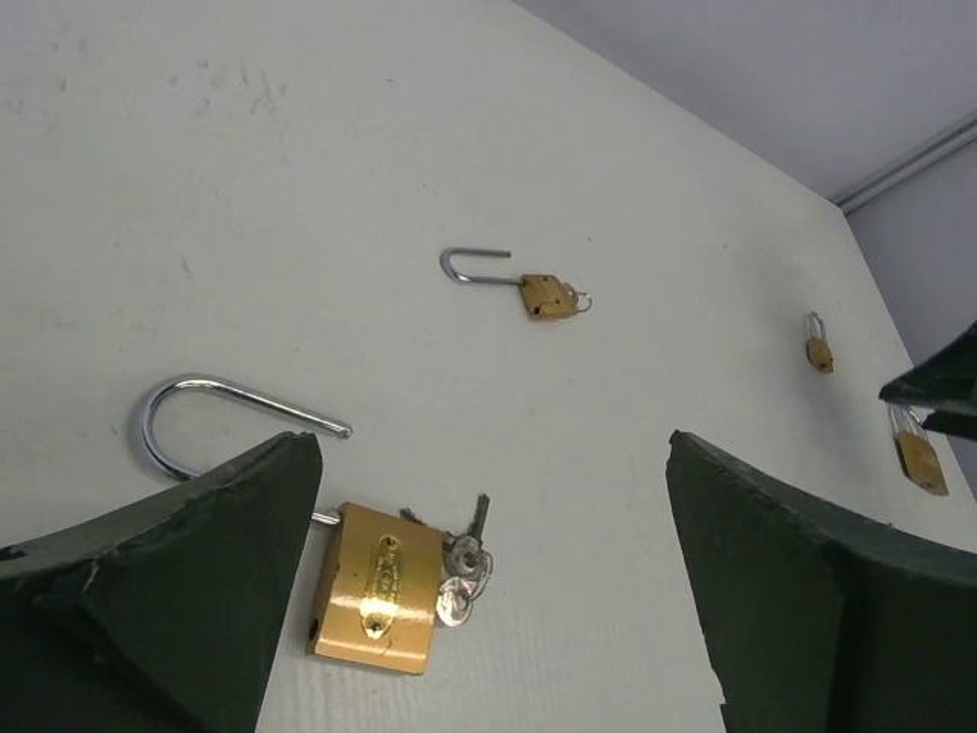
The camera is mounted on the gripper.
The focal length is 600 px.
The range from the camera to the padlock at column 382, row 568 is 226 mm.
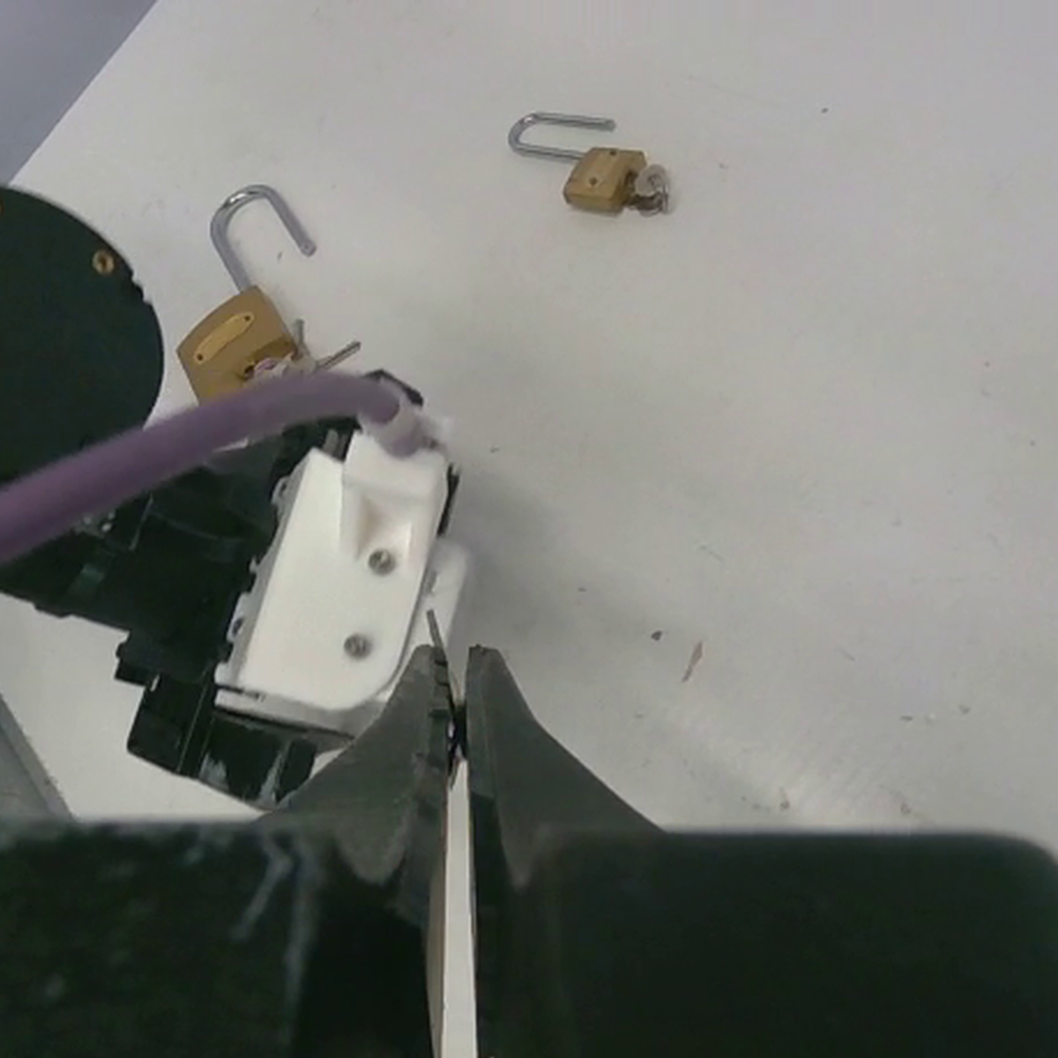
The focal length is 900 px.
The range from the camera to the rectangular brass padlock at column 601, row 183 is 393 mm.
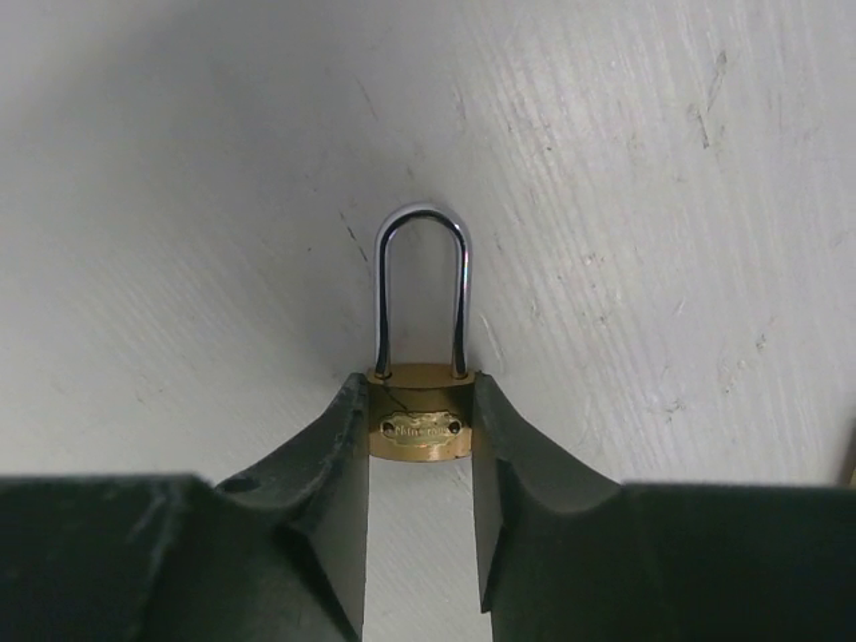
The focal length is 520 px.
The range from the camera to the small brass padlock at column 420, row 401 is 141 mm.
